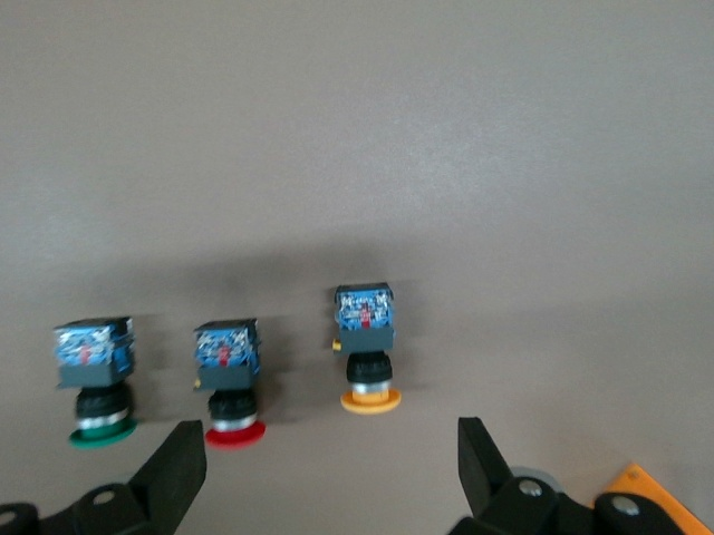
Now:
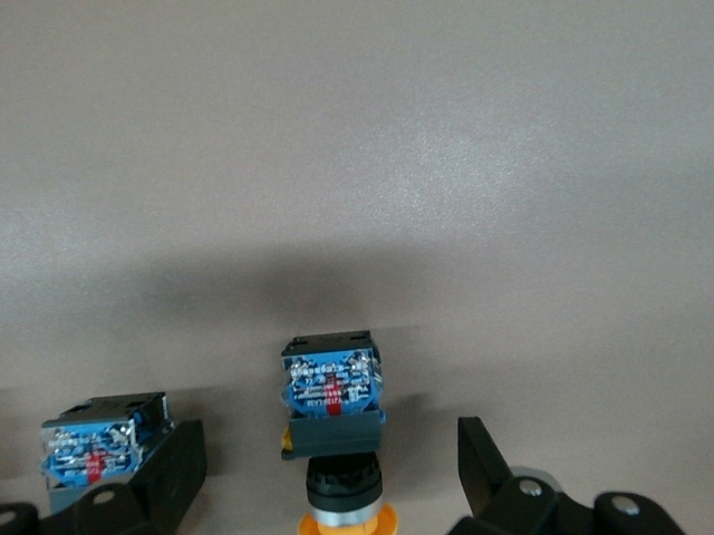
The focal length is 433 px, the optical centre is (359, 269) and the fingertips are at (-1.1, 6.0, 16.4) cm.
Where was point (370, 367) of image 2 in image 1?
[388, 300]
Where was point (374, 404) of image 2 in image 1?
[389, 322]
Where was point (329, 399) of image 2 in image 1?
[363, 318]
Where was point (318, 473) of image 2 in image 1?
[355, 362]
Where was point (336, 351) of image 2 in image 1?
[368, 290]
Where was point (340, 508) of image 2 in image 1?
[367, 382]
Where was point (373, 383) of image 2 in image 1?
[389, 310]
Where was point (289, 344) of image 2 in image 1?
[338, 288]
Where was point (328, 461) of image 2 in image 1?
[361, 355]
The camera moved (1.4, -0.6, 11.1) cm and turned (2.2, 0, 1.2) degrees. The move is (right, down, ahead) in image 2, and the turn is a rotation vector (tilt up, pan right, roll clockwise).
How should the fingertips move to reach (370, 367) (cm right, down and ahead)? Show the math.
Same point in image 1: (388, 300)
Lens distortion: small
Corrected for the turn = (388, 300) rotated by (-2.2, 0, -1.2) degrees = (389, 316)
Disparity in y = 316 - 367 = -51 px
Pixels from centre = 316 - 269 = 47 px
Depth = (focal length * move down - pixels from centre * move ahead) / disparity = (433 * (-0.6) - 47 * 11.1) / (-51) = (-259.8 - 521.7) / (-51) = -781.5 / (-51) = 15.3 cm
Right of the camera = (x - centre x) * depth / focal length = (370 - 359) * 15.3 / 433 = 0.4 cm
Down from the camera = (y - centre y) * depth / focal length = (367 - 269) * 15.3 / 433 = 3.5 cm
Offset = (right, down, depth) - fingertips = (0.4, 3.5, 15.3) - (-1.1, 6.0, 16.4) = (1.5, -2.5, -1.1) cm
Between the fingers? no
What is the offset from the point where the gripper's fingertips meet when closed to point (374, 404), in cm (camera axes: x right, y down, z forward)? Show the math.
Same point in image 1: (389, 322)
Lens distortion: small
Corrected for the turn = (389, 322) rotated by (-2.2, 0, -1.2) degrees = (390, 338)
Disparity in y = 338 - 404 = -66 px
Pixels from centre = 338 - 269 = 69 px
Depth = (focal length * move down - pixels from centre * move ahead) / disparity = (433 * (-0.6) - 69 * 11.1) / (-66) = (-259.8 - 765.9) / (-66) = -1025.7 / (-66) = 15.5 cm
Right of the camera = (x - centre x) * depth / focal length = (374 - 359) * 15.5 / 433 = 0.5 cm
Down from the camera = (y - centre y) * depth / focal length = (404 - 269) * 15.5 / 433 = 4.8 cm
Offset = (right, down, depth) - fingertips = (0.5, 4.8, 15.5) - (-1.1, 6.0, 16.4) = (1.6, -1.2, -0.9) cm
Between the fingers? maybe
